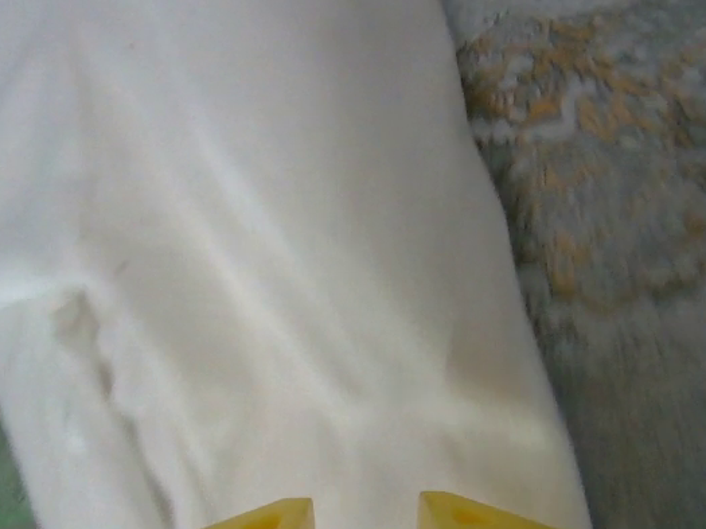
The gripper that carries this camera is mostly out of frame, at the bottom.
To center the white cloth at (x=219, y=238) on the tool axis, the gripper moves 35 millimeters left and 36 millimeters up.
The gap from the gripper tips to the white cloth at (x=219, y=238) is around 73 millimeters.
